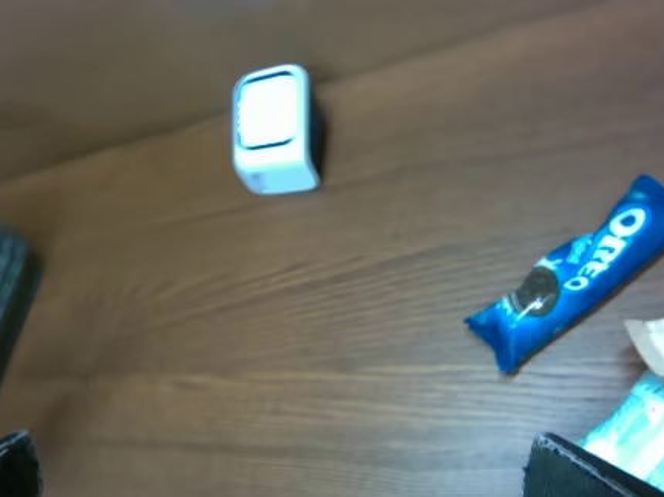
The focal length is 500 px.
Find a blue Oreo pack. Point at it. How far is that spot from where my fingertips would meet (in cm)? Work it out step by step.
Where the fingertips would meet: at (278, 459), depth ≈ 9.5 cm
Blue Oreo pack: at (573, 278), depth ≈ 39.4 cm
Forward = object depth - fingertip depth = 39.4 - 9.5 = 29.9 cm
Right of the fingertips ≈ 23.3 cm
Down from the fingertips ≈ -3.2 cm
Total distance = √(forward² + right² + down²) = √(29.9² + 23.3² + (-3.2)²) = 38.0 cm
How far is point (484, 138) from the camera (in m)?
0.514
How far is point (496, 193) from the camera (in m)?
0.485
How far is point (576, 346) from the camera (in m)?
0.404
